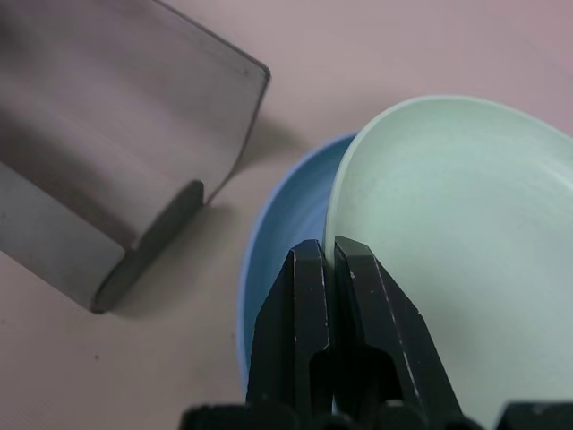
(1) how far apart point (340, 105) and point (334, 191)
(Unit: cm)
Solution: 12.0 centimetres
(2) Camera-to-point (68, 368) range, in cm?
Solution: 11.4 centimetres
(3) What's the depth to point (261, 255), in cm?
Solution: 14.4 centimetres
(4) Let me know the depth of point (340, 105). (Unit: cm)
Solution: 21.0 centimetres
(5) the depth at point (334, 191), in cm?
Solution: 10.7 centimetres
(6) Measure point (68, 368) to point (261, 255), straight line. (Unit: cm)
Solution: 7.6 centimetres
